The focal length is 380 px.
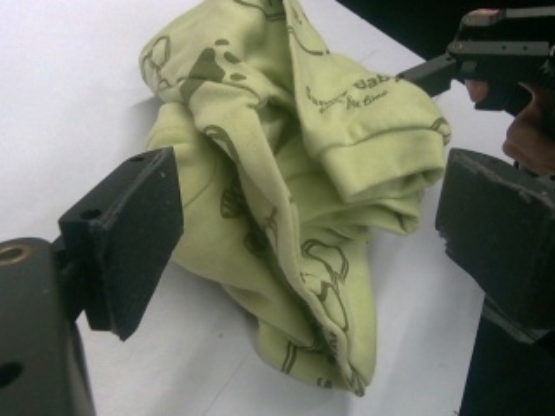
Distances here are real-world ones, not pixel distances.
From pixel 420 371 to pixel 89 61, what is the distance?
296 millimetres

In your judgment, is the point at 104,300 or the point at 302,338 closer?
the point at 104,300

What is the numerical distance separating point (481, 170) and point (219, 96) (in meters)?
0.10

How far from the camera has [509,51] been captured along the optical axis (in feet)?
0.64

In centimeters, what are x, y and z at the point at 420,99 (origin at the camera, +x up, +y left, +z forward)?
(4.8, -6.4, 16.6)

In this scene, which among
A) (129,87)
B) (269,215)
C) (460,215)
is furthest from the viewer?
(129,87)

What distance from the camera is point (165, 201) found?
0.323ft

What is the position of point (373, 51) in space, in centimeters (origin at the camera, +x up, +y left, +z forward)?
(18.6, -11.4, 44.3)

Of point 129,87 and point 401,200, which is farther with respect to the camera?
point 129,87

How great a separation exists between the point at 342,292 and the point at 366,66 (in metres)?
0.32

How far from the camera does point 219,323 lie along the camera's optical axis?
0.611 ft

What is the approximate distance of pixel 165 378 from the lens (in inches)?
6.41

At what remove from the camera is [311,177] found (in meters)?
0.16

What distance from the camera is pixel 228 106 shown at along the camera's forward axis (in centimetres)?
14.2

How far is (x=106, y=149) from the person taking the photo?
22.6cm

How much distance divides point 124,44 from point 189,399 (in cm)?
26.0

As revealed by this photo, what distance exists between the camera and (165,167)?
0.320ft

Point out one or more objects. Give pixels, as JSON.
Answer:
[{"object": "cloth", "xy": [299, 200]}]
